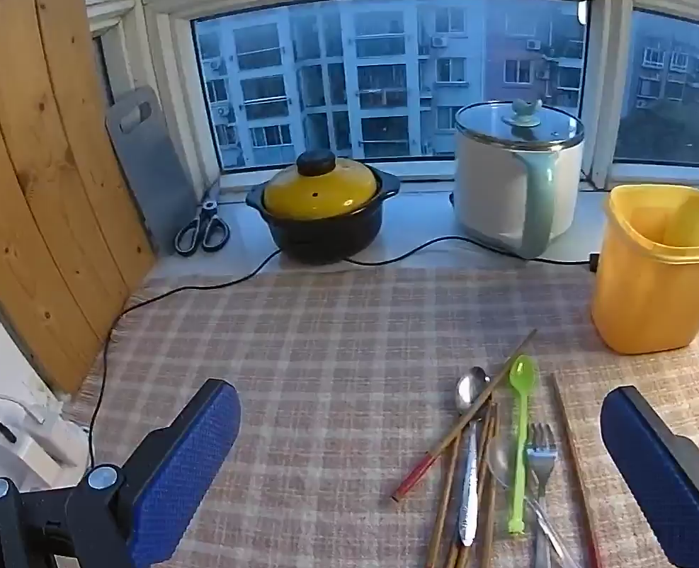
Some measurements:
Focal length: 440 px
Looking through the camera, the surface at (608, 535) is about 24.4 centimetres away.
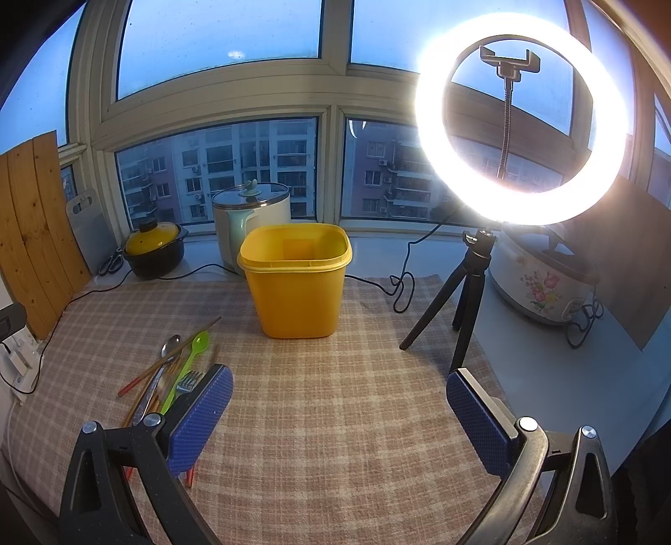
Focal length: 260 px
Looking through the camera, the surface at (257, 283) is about 30.6 centimetres away.
